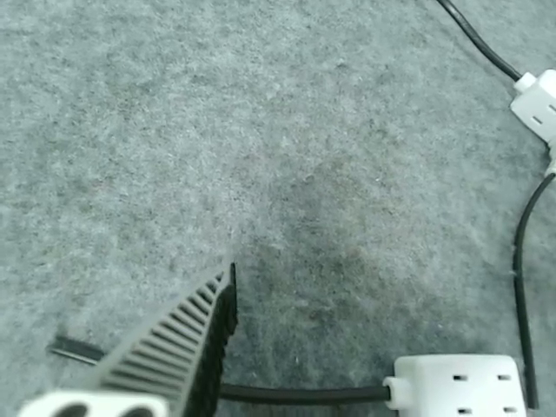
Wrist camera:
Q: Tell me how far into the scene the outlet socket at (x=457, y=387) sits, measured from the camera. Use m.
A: 0.15m
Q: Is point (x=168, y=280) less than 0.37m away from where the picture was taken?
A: yes
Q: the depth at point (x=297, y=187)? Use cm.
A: 19cm
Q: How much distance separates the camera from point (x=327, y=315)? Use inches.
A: 7in
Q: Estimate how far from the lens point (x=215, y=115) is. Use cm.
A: 19cm
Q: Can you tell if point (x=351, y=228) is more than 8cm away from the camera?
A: yes
